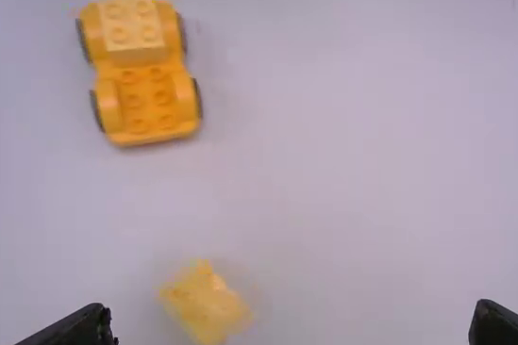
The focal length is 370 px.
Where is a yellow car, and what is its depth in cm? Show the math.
Position in the image: (146, 94)
Edge pixels: (97, 74), (183, 58)
Size in pixels = √((183 − 97)² + (74 − 58)²) = 87 px
Physical size ≈ 5.1 cm
Distance from the camera = focal length × physical size / size in pixels = 370 × 5.1 / 87 = 21.7 cm
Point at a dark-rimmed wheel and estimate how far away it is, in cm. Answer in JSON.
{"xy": [78, 23], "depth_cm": 21.4}
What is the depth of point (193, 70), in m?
0.255
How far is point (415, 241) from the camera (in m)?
0.272
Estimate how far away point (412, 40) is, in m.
0.313
